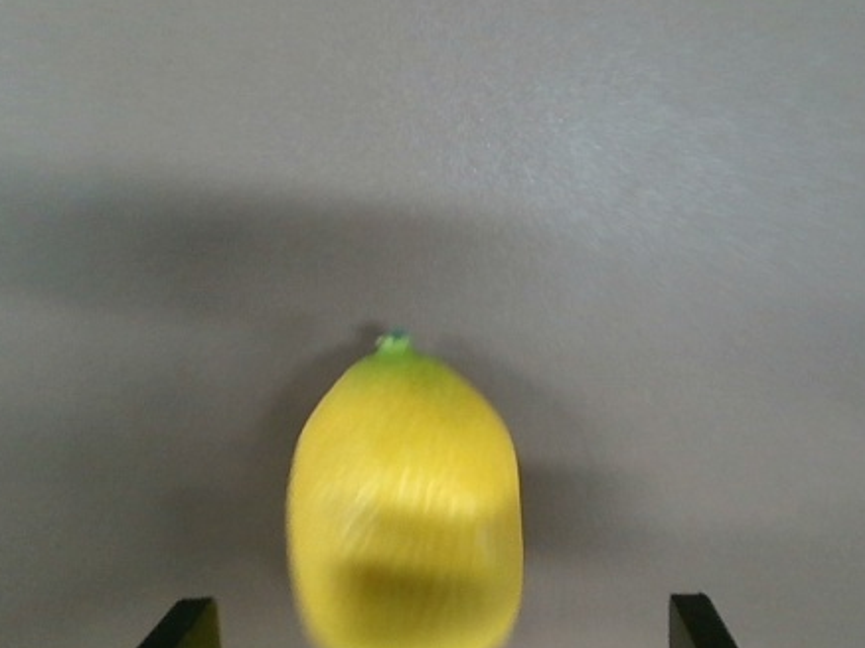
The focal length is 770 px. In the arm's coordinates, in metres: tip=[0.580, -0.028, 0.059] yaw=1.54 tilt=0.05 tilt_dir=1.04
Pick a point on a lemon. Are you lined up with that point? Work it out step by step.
Lemon: at (401, 500)
Where the gripper would land: (447, 576)
Error right in the image ≈ -0.010 m
Error up in the image ≈ 0.019 m
Image right, in the arm's axes = (cos(yaw), sin(yaw)) = (cos(1.54), sin(1.54)) = (0.031, 1.000)
Image up, in the arm's axes = (-sin(yaw), cos(yaw)) = (-1.000, 0.031)
Move = error right × image right + error up × image up = -0.010 × (0.031, 1.000) + 0.019 × (-1.000, 0.031) = (-0.019, -0.009) m
Target = tip + move = (0.580, -0.028) + (-0.019, -0.009) = (0.561, -0.037) m
Distance to move = √((-0.019)² + (-0.009)²) = 0.021 m
Lined up (within 0.02 m)? 0.021 ≥ 0.02, so no
